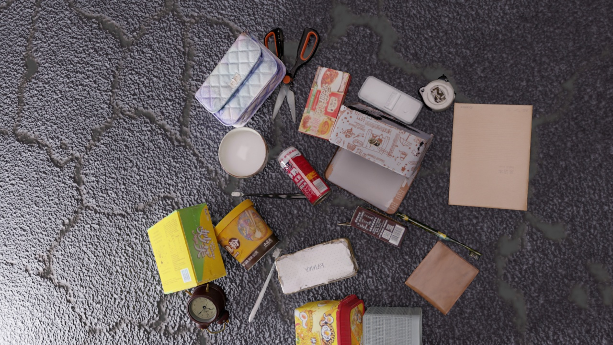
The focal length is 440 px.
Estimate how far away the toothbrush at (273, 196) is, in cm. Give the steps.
Edge pixels: (231, 194), (305, 197)
Physical size across the line of sight ≈ 16.9 cm
Size in the image = √((305 - 231)² + (197 - 194)²) = 74 px
Depth = focal length · physical size / size in the image = 440 · 16.9 / 74 = 100.5 cm
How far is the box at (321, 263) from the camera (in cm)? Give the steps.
Edge pixels: (277, 277), (353, 254)
Physical size across the line of sight ≈ 16.9 cm
Size in the image = √((353 - 277)² + (277 - 254)²) = 79 px
Depth = focal length · physical size / size in the image = 440 · 16.9 / 79 = 94.1 cm
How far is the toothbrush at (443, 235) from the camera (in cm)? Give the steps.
Edge pixels: (397, 212), (480, 257)
Physical size across the line of sight ≈ 19.4 cm
Size in the image = √((480 - 397)² + (257 - 212)²) = 94 px
Depth = focal length · physical size / size in the image = 440 · 19.4 / 94 = 90.8 cm
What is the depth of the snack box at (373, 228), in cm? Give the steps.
Edge pixels: (338, 223), (399, 246)
Physical size across the line of sight ≈ 13.2 cm
Size in the image = √((399 - 338)² + (246 - 223)²) = 65 px
Depth = focal length · physical size / size in the image = 440 · 13.2 / 65 = 89.4 cm
